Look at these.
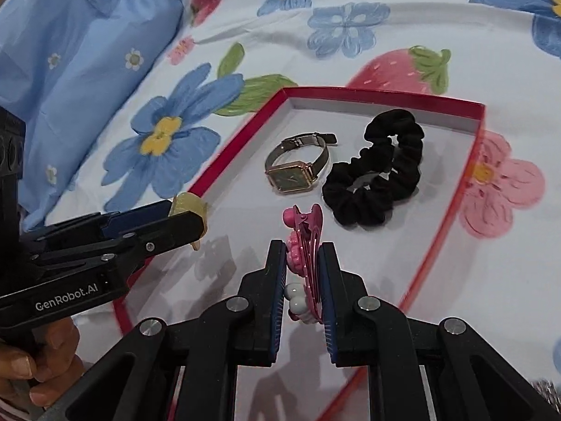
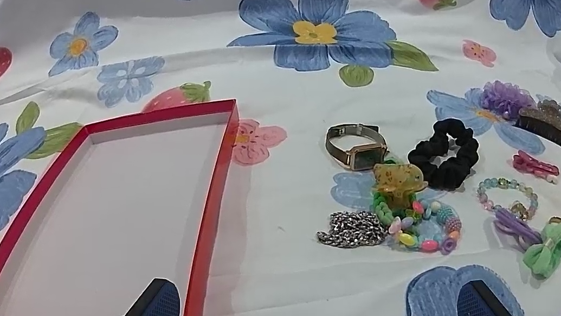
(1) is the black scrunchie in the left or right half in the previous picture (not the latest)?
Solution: right
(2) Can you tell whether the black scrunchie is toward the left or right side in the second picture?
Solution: right
